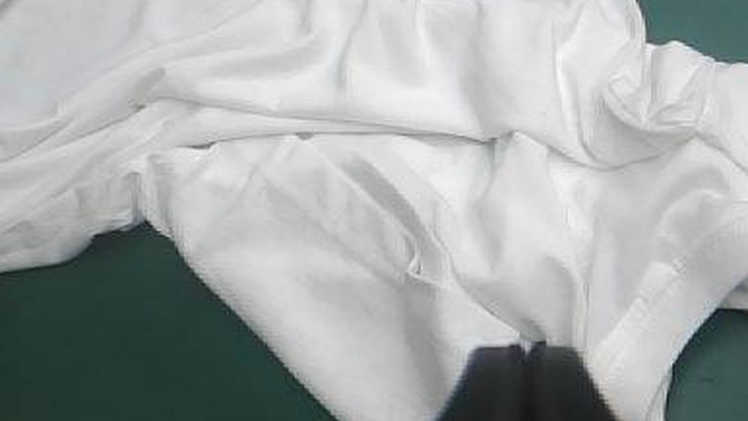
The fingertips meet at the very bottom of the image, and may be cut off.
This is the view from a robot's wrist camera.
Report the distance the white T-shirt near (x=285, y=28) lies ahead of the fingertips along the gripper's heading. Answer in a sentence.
Measured along the approach axis, the fingertips are short of the white T-shirt near (x=285, y=28) by 35.7 centimeters.
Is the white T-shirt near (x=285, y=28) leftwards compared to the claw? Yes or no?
Yes.
